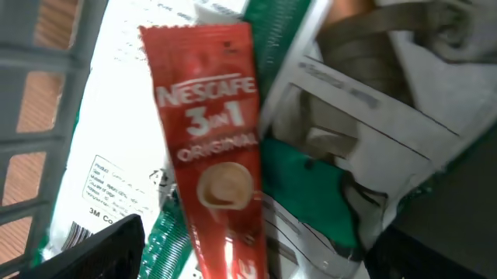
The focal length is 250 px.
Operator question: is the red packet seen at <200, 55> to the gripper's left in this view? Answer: yes
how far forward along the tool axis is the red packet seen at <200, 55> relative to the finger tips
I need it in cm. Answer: 1.2 centimetres
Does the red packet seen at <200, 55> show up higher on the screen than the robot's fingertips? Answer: yes
